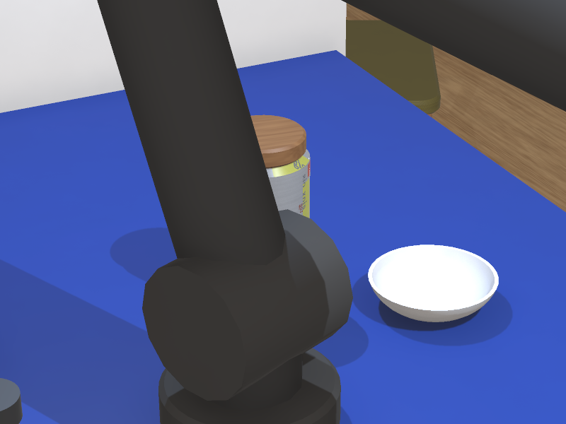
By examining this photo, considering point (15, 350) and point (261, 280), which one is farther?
point (15, 350)

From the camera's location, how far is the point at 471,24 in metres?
0.711

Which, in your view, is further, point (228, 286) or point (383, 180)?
point (383, 180)

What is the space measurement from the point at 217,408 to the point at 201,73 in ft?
0.737

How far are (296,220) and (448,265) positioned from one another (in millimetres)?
239

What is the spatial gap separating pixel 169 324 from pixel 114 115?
55.7 cm

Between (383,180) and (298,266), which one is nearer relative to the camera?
(298,266)

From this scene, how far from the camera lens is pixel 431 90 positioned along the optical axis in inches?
103.83

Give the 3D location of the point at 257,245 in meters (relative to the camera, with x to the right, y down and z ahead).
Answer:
(-0.016, 0.021, 0.923)

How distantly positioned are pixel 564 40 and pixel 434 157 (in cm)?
69.7

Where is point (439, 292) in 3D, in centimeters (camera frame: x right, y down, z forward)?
(12.4, 6.3, 115.1)

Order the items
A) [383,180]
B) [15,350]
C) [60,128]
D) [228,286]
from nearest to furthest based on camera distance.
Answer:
[228,286] < [15,350] < [383,180] < [60,128]

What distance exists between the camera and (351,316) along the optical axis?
1.128 m

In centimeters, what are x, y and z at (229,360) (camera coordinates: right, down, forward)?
(-3.3, 9.3, 91.3)

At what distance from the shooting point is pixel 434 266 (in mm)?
1171

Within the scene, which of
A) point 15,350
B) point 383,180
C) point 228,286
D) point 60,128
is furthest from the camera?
point 60,128

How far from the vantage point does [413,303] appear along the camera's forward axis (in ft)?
3.728

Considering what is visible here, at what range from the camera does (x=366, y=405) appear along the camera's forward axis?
1024mm

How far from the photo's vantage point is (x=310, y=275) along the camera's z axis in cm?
94.1

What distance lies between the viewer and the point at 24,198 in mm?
1307

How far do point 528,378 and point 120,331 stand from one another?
30.7cm

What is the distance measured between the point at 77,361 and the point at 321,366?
0.627 ft

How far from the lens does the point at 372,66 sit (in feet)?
8.999
